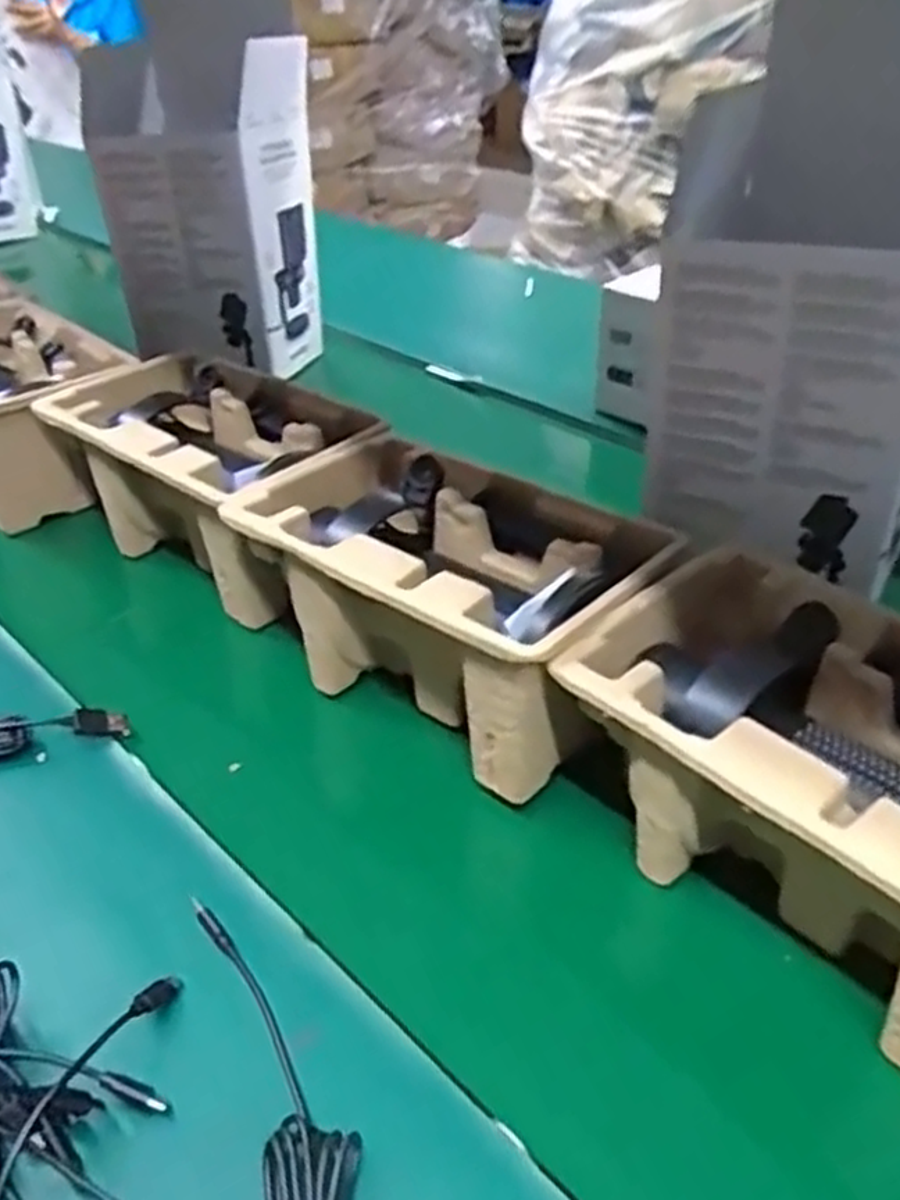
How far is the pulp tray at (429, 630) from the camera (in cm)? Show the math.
Edge pixels: (220, 507), (684, 548)
Physical size ≈ 26.6 cm
Apparent size = √((684 − 220)² + (548 − 507)²) = 466 px
Focal length ≈ 940 px
Distance from the camera = focal length × physical size / apparent size = 940 × 26.6 / 466 = 53.7 cm
